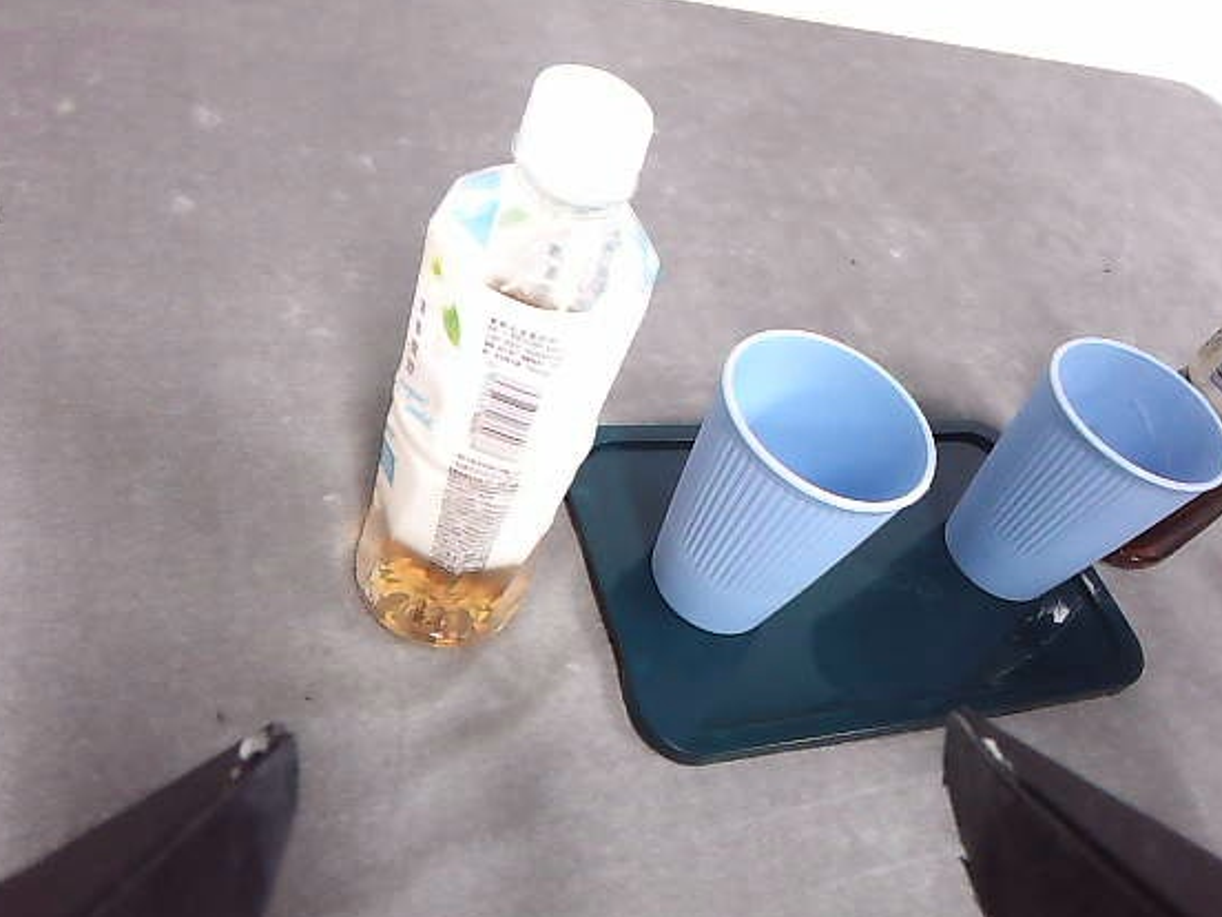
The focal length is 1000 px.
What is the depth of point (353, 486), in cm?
40.5
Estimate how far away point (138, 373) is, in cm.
40.3
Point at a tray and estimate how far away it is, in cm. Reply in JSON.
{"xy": [888, 643], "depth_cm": 44.1}
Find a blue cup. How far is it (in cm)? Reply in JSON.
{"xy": [811, 450], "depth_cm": 40.6}
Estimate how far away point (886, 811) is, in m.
0.394
